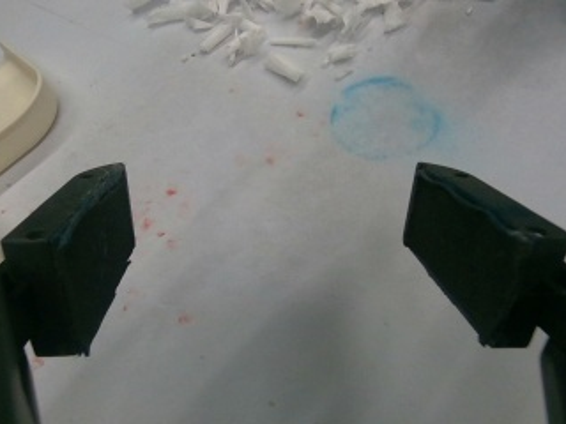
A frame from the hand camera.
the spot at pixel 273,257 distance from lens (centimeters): 14.4
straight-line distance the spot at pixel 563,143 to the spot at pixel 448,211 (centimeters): 9.3
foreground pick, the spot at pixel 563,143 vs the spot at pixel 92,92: spot at pixel 563,143
